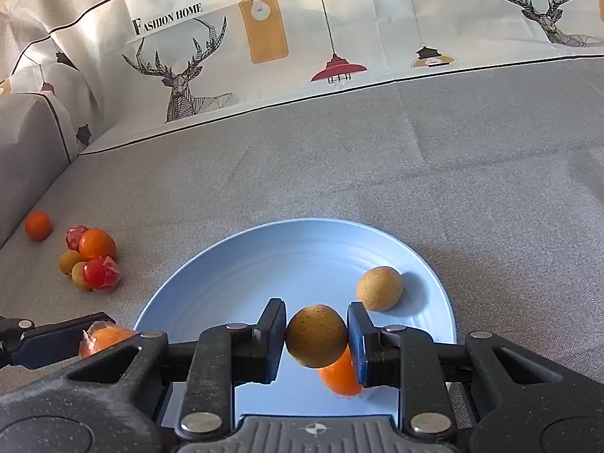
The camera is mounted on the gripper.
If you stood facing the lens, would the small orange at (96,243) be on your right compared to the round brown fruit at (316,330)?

Yes.

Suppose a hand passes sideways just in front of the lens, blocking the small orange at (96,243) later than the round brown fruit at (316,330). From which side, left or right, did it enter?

Right.

